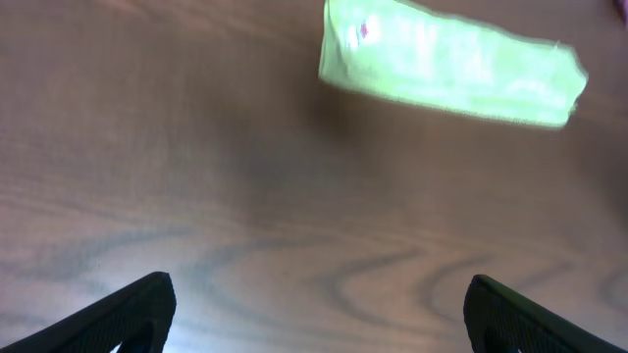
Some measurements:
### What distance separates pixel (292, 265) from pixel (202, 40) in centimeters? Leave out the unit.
21.5

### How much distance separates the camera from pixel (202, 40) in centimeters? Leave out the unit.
28.5

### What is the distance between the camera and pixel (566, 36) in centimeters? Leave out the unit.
41.6

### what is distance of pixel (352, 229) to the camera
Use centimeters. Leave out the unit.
29.3

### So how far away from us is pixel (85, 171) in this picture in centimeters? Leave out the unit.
24.5

